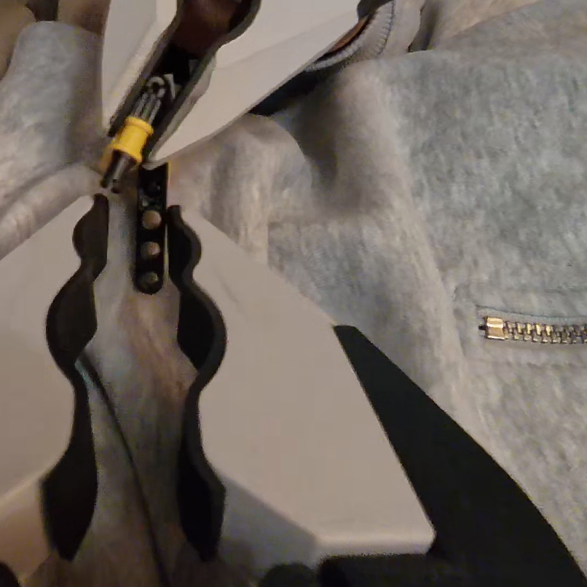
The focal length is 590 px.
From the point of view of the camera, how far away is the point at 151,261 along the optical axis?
13.7 cm

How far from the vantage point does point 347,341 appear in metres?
0.097

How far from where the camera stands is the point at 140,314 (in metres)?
0.142

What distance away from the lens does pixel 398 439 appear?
0.270 feet

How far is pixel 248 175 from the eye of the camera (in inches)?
6.80

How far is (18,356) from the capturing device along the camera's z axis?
8.0 cm

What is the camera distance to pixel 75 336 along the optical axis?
0.094 m
